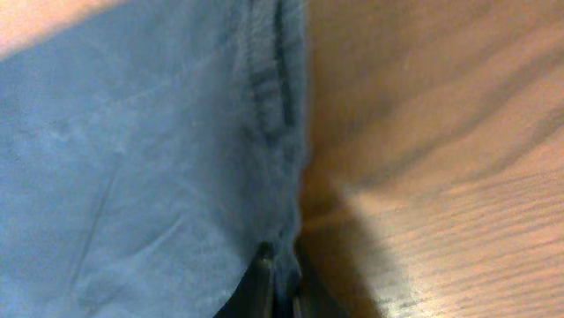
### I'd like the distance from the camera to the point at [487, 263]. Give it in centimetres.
12.8

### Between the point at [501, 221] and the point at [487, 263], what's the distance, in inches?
0.8

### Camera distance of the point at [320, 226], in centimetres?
14.1

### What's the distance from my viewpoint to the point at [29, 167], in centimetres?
16.5

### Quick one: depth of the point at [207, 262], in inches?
5.9

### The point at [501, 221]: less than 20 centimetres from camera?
Yes.

